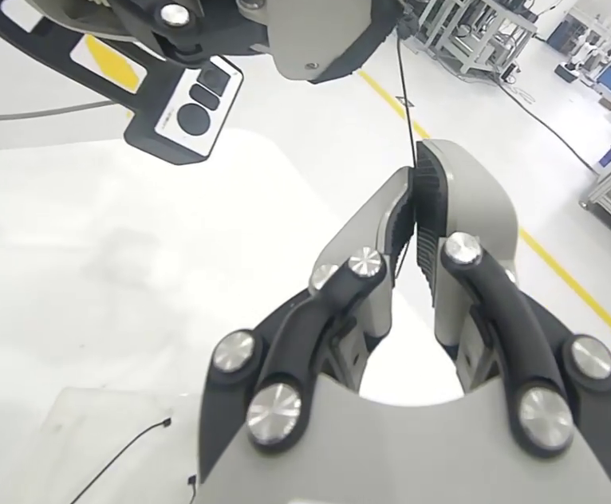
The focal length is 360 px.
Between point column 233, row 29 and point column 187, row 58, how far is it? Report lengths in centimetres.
Approximately 1.9 cm.
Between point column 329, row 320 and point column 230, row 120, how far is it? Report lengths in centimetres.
Approximately 165.3 cm.
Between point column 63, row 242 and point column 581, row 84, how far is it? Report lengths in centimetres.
Approximately 713.5 cm.
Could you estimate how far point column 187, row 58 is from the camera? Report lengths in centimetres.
Approximately 12.9 cm.
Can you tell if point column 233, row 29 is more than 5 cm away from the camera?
Yes.
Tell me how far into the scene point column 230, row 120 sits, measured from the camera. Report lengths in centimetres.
Approximately 158.9 cm.
